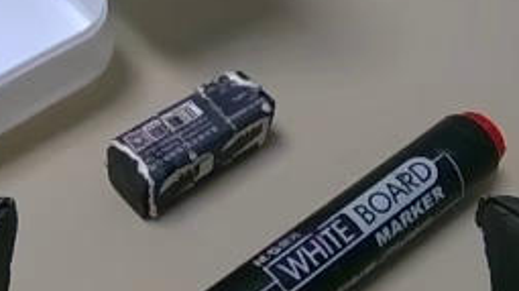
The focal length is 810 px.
Set the gripper width for the stub near 192,143: how wide is it? [cm]

1.9 cm

Measure longest side of the stub near 192,143. [cm]

4.5 cm

Estimate the real-world distance between the stub near 192,143 and the marker near 281,281. [cm]

4.2 cm

